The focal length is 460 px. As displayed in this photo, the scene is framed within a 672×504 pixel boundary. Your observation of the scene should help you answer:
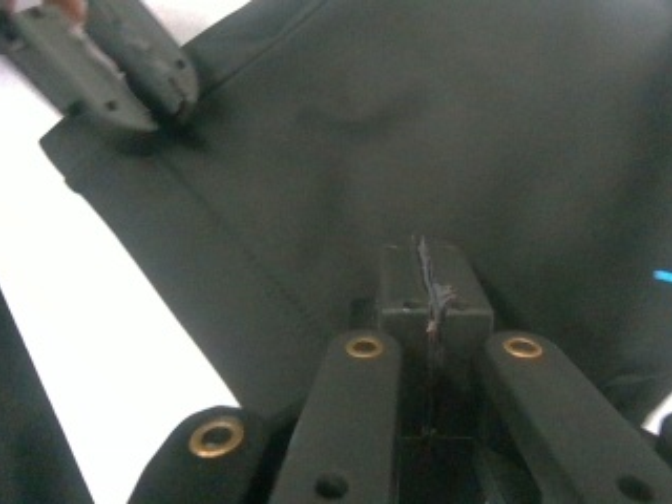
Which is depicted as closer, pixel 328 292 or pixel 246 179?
pixel 328 292

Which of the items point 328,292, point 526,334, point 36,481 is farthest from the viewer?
point 36,481

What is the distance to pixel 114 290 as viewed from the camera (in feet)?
0.537

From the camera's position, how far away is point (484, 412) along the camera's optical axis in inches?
2.89

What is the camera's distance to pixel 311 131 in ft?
0.540

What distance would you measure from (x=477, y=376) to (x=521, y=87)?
115 millimetres

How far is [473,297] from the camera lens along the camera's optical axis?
0.079 m

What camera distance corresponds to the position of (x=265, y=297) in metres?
0.131

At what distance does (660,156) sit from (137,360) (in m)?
0.169

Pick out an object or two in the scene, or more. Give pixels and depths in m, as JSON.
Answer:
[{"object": "cloth", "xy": [473, 135], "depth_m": 0.145}]

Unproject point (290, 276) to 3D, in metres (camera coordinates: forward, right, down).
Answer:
(0.133, -0.013, 0.007)

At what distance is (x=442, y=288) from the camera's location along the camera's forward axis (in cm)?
8.3

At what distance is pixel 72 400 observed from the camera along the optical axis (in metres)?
0.151

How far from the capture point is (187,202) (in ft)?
0.531

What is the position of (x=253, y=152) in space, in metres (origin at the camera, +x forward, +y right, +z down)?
(0.166, -0.029, -0.036)

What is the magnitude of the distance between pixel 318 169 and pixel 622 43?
0.369 feet

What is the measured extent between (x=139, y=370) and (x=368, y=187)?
0.093m

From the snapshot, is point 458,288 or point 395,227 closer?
point 458,288
